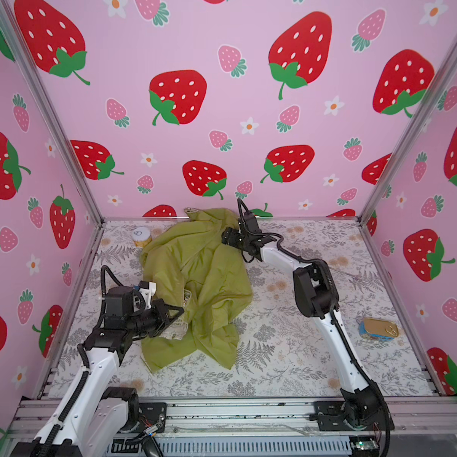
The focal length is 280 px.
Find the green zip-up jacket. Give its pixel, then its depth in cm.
(195, 262), 105.2 cm
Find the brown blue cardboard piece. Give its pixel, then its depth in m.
(380, 329), 0.880 m
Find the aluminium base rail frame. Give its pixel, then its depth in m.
(414, 416), 0.773 m
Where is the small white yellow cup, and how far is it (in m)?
(141, 236), 1.112 m
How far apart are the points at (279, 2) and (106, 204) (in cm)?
92.4
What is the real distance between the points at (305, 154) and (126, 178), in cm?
70.3
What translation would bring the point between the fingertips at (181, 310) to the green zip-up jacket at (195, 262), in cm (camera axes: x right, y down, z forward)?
1.9, -12.2, 24.9
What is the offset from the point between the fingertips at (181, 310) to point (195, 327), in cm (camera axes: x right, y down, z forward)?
3.5, 7.3, 7.7
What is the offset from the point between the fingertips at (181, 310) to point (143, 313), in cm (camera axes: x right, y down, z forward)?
-8.6, -1.4, -9.3
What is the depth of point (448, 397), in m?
0.831
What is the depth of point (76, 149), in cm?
100.9
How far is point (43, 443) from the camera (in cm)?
41.2
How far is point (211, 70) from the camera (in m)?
0.824
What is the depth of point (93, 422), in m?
0.558
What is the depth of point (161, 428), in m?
0.732
